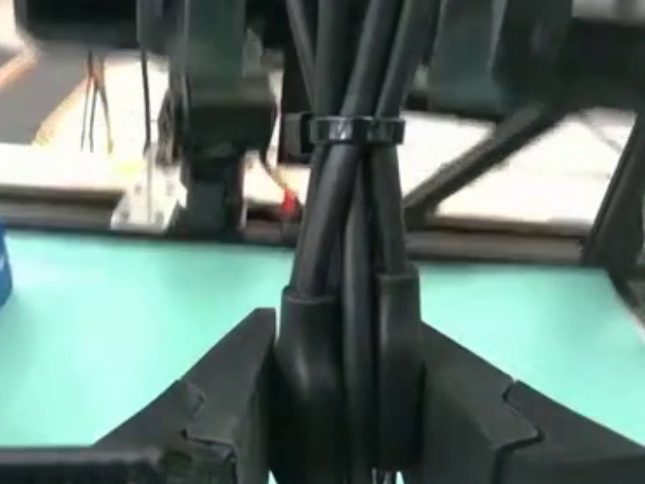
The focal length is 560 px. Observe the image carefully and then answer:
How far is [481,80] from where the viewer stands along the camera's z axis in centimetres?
14.5

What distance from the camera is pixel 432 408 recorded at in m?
0.079

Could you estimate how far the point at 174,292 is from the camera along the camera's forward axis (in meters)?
0.442

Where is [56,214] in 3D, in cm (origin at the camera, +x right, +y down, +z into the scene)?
(-24.1, -2.5, 48.9)

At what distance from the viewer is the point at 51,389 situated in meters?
0.346

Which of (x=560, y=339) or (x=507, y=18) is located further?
(x=560, y=339)

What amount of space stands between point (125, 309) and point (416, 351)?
14.64 inches

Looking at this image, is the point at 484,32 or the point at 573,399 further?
the point at 573,399

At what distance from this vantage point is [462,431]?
0.231 feet

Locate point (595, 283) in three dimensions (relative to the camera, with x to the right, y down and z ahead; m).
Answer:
(0.244, 0.037, 0.524)

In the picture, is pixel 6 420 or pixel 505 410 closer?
pixel 505 410

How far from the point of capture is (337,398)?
86 mm

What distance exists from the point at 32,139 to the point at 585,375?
100.33 inches

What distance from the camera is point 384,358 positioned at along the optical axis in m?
0.086

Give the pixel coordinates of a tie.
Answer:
(352,130)

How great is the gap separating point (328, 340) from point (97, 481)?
0.054 meters

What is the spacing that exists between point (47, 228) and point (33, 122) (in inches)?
96.23

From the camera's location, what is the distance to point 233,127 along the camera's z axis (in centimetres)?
44.1
